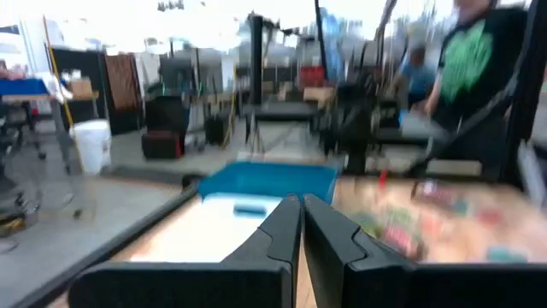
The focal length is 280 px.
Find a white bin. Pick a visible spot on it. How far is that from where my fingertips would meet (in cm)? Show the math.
Where the fingertips would meet: pixel (301, 204), depth ≈ 11.0 cm
White bin: pixel (91, 131), depth ≈ 350.3 cm
Ahead = object depth - fingertip depth = 350.3 - 11.0 = 339.3 cm
Right of the fingertips ≈ -235.8 cm
Down from the fingertips ≈ -34.0 cm
Distance = √(ahead² + right² + down²) = √(339.3² + (-235.8)² + (-34.0)²) = 414.6 cm
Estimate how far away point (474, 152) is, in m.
0.73
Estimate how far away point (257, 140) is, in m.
1.38
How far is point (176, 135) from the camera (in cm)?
410.2
